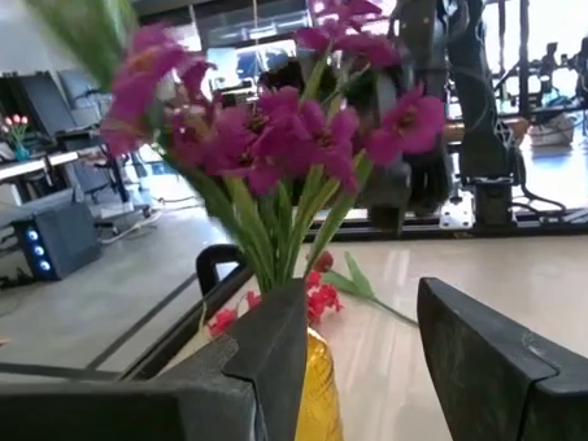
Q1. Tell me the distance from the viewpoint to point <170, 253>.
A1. It's roughly 335.3 cm from the lens.

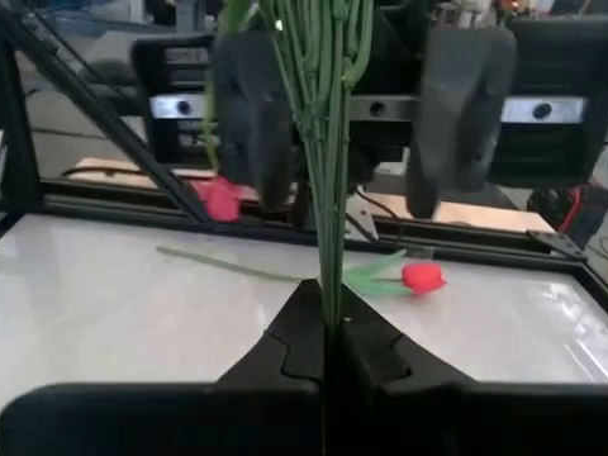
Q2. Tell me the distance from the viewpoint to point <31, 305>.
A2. It's roughly 36.7 cm from the lens.

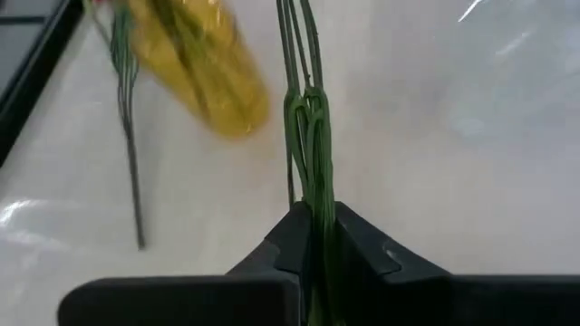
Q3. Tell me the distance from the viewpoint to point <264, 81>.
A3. It's roughly 26.0 cm from the lens.

